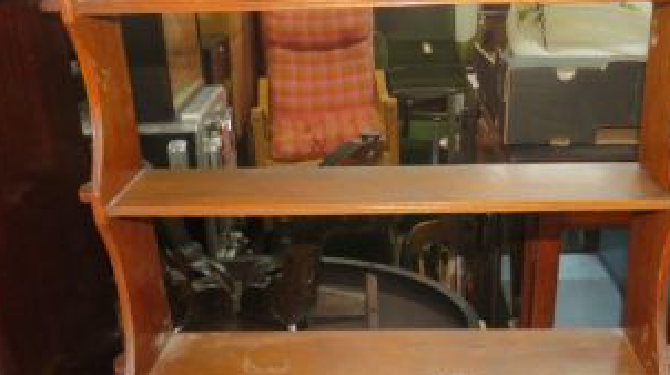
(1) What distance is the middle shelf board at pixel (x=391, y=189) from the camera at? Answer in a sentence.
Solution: The photo places the middle shelf board at pixel (x=391, y=189) at a depth of 85.2 centimeters.
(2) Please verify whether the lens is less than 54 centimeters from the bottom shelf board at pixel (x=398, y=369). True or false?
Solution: False.
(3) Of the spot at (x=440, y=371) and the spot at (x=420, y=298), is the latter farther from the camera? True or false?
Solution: True.
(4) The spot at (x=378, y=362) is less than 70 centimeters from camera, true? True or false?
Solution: False.
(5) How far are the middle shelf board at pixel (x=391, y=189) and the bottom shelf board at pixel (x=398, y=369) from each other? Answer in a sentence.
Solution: Measured point to point, the middle shelf board at pixel (x=391, y=189) and the bottom shelf board at pixel (x=398, y=369) are 17.4 centimeters apart.
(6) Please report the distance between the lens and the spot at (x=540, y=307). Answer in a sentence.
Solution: From where the picture was taken, the spot at (x=540, y=307) is about 127.7 centimeters away.
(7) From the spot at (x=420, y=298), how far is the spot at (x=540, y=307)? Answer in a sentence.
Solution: The straight-line distance between the spot at (x=420, y=298) and the spot at (x=540, y=307) is 15.5 centimeters.
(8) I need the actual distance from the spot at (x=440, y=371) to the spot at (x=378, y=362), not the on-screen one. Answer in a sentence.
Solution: The real-world distance between the spot at (x=440, y=371) and the spot at (x=378, y=362) is approximately 5.8 centimeters.
